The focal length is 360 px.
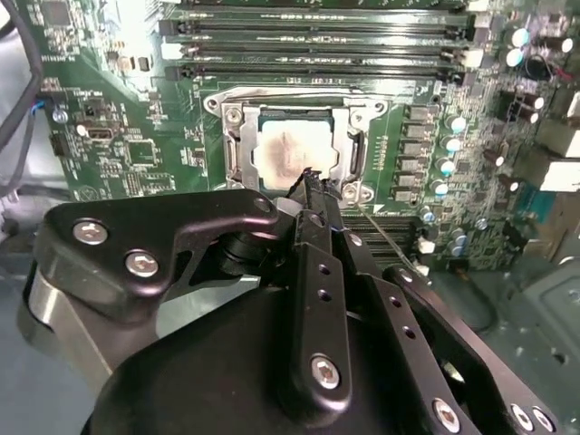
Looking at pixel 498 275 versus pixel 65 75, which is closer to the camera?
pixel 65 75

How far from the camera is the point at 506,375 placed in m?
0.088

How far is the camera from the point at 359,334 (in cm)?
8.6

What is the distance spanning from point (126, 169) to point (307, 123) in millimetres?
115

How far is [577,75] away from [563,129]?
2.7 centimetres

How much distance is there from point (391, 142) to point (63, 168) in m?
0.200

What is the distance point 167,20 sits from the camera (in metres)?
0.166

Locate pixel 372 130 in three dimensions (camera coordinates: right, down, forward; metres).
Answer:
(0.049, -0.050, 0.210)

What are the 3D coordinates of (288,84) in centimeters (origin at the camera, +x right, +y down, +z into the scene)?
(0.0, -7.1, 19.5)

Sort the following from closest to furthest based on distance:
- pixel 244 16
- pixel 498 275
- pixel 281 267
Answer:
pixel 281 267
pixel 244 16
pixel 498 275

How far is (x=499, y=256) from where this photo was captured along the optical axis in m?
0.258

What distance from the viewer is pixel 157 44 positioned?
7.31 inches

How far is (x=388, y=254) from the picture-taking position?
252 millimetres

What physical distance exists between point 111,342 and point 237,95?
0.526 ft

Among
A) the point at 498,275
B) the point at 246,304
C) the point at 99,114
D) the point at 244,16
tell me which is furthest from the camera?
the point at 498,275

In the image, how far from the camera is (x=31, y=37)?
17.7cm

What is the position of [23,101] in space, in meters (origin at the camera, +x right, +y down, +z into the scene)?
(-0.129, -0.056, 0.173)

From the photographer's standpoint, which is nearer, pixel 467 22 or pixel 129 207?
pixel 129 207

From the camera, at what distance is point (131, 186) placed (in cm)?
22.7

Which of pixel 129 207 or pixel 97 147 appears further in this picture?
pixel 97 147

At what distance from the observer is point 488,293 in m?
0.242

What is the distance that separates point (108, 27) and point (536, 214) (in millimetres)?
275

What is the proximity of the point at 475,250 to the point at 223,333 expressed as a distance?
0.237 metres
